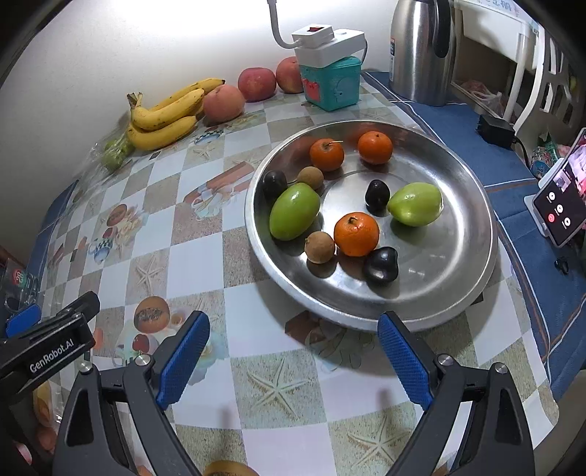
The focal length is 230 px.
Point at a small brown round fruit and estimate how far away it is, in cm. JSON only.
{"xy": [320, 246], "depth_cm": 17.3}
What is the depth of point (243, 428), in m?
0.13
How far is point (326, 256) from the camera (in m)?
0.17
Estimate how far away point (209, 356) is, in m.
0.17
